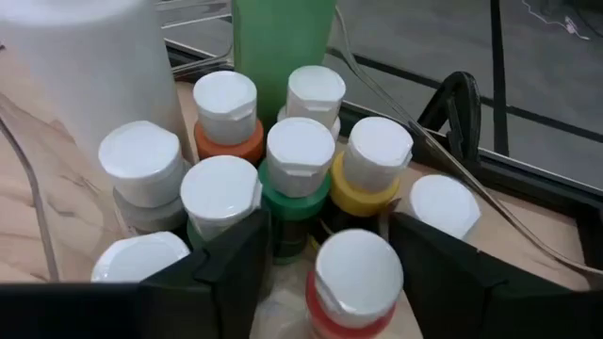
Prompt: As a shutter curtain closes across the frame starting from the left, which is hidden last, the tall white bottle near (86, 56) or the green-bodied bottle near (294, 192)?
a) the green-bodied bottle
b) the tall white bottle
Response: a

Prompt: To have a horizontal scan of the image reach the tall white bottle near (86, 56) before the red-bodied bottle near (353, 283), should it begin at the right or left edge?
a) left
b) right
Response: a

